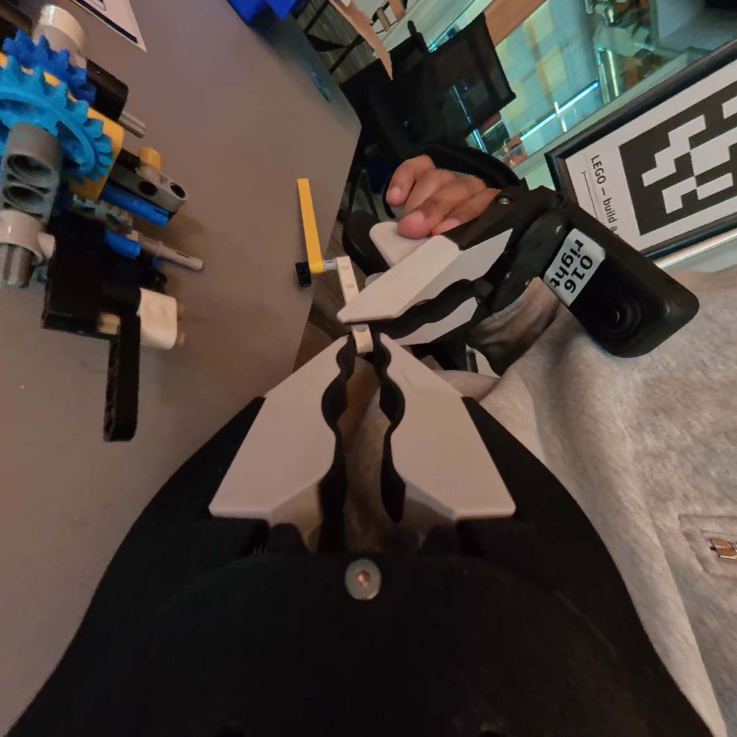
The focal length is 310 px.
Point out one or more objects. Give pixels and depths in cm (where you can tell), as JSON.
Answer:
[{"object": "grey sweater", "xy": [598, 438], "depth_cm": 16.7}, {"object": "grey table", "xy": [239, 139], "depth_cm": 20.0}, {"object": "white beam", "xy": [348, 281], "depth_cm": 16.7}, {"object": "small black connector", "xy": [303, 275], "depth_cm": 19.0}, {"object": "part-built model", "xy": [59, 199]}]

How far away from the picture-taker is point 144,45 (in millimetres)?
164

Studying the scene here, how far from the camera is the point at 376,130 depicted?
175.0 centimetres

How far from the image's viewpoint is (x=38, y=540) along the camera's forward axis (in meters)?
0.076

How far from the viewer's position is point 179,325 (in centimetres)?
12.4

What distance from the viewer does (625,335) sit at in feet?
0.578

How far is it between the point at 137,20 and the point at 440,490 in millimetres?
274

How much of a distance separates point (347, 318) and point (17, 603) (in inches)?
5.06

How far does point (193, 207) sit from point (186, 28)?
0.150 metres

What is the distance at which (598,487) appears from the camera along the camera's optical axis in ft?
0.511

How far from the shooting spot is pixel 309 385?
10.0 cm

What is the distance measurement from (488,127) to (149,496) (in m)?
6.261

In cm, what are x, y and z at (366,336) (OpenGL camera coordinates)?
(-0.1, 1.5, -14.3)

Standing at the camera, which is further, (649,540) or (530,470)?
(649,540)

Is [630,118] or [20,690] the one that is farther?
[630,118]

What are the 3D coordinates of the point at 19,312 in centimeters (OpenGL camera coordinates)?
(-10.0, 1.6, -8.8)

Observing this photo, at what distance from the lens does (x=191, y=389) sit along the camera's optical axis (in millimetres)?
119

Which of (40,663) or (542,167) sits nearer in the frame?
(40,663)
